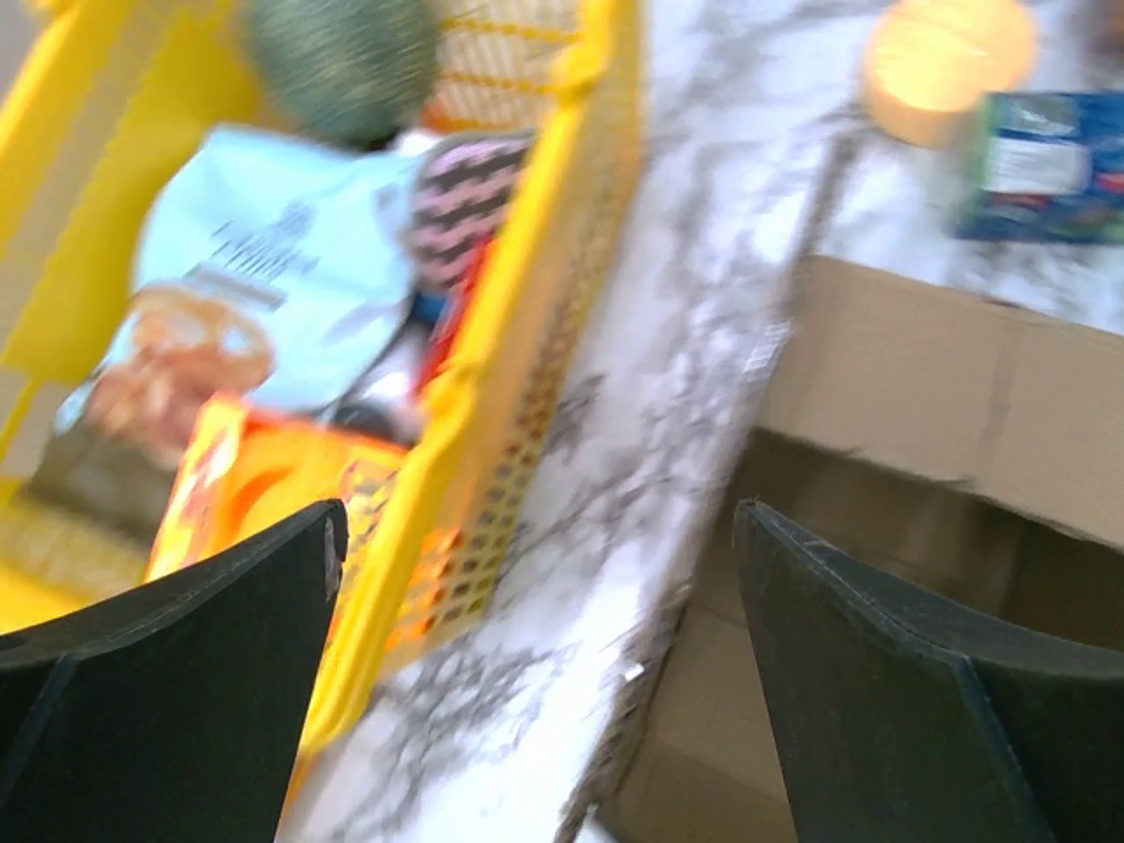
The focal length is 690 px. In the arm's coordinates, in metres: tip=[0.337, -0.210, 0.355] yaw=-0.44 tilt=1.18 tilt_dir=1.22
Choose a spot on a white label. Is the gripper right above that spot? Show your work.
White label: pixel (1021, 165)
Where the gripper would land: (658, 598)
Offset right in the picture ≈ 0.240 m
Offset up in the picture ≈ 0.254 m
Picture right, in the arm's axes = (cos(yaw), sin(yaw)) = (cos(-0.44), sin(-0.44)) = (0.905, -0.426)
Picture up, in the arm's axes = (-sin(yaw), cos(yaw)) = (0.426, 0.905)
Move = offset right · picture right + offset up · picture up = 0.240 · (0.905, -0.426) + 0.254 · (0.426, 0.905) = (0.325, 0.128) m
Target = tip + move = (0.337, -0.210) + (0.325, 0.128) = (0.662, -0.082) m
Length of the move = √(0.325² + 0.128²) = 0.349 m
Lined up (within 0.02 m)? 0.349 ≥ 0.02, so no
